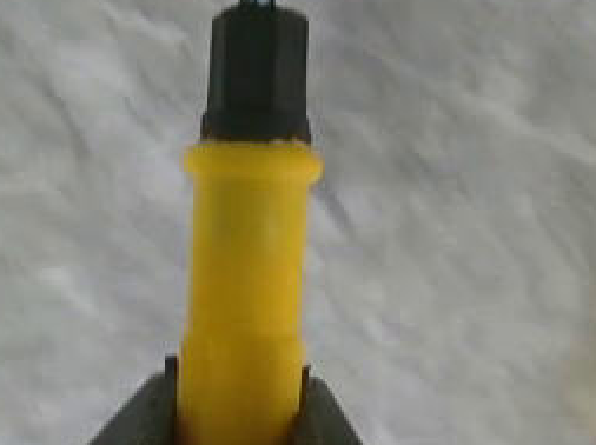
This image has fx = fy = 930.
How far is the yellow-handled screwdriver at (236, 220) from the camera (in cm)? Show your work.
Physical size ≈ 1.4 cm
Endpoints: (194, 219), (304, 224)
Size in pixels = √((304 - 194)² + (224 - 219)²) = 110 px
Depth = focal length · physical size / size in pixels = 930 · 1.4 / 110 = 11.8 cm
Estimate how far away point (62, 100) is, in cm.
18.8
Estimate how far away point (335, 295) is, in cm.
25.3
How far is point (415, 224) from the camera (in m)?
0.23
